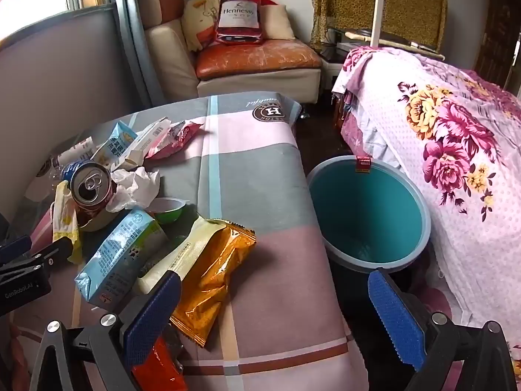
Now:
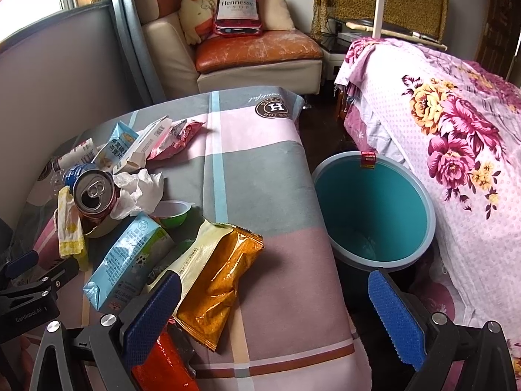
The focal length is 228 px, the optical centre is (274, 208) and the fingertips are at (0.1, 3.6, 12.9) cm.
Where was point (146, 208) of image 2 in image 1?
[141, 202]
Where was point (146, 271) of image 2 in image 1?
[138, 264]
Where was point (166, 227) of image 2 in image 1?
[160, 221]
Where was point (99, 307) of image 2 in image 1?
[89, 298]
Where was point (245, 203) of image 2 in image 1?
[240, 201]
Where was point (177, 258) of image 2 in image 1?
[170, 252]
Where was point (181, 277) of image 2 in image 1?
[178, 274]
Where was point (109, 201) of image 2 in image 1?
[105, 194]
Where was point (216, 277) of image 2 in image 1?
[208, 272]
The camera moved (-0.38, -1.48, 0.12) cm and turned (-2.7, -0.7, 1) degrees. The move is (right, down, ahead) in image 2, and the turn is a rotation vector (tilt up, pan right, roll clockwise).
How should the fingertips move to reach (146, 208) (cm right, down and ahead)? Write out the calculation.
Match in image 1: (141, 202)
Lens distortion: large, but it has little effect on this depth
Corrected for the turn = (141, 202) rotated by (2.7, 0.7, -1) degrees = (144, 194)
Disparity in y = 194 - 208 = -14 px
Pixels from centre = 194 - 208 = -14 px
Depth = (focal length * move down - pixels from centre * move ahead) / disparity = (228 * (-1.48) - (-14) * 0.12) / (-14) = (-337.44 - (-1.68)) / (-14) = -335.76 / (-14) = 24.0 cm
Right of the camera ~ -15.3 cm
Down from the camera ~ 0.0 cm
From the fingertips = (right, down, depth) - fingertips = (-15.3, 0.0, 24.0) - (0.1, 3.6, 12.9) = (-15.4, -3.6, 11.1) cm
Between the fingers? no
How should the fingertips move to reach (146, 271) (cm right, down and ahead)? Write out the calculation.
Match in image 1: (138, 264)
Lens distortion: large, but it has little effect on this depth
Corrected for the turn = (138, 264) rotated by (2.7, 0.7, -1) degrees = (144, 255)
Disparity in y = 255 - 271 = -16 px
Pixels from centre = 255 - 208 = 47 px
Depth = (focal length * move down - pixels from centre * move ahead) / disparity = (228 * (-1.48) - 47 * 0.12) / (-16) = (-337.44 - 5.64) / (-16) = -343.08 / (-16) = 21.4 cm
Right of the camera ~ -14.0 cm
Down from the camera ~ 6.9 cm
From the fingertips = (right, down, depth) - fingertips = (-14.0, 6.9, 21.4) - (0.1, 3.6, 12.9) = (-14.1, 3.3, 8.5) cm
Between the fingers? no
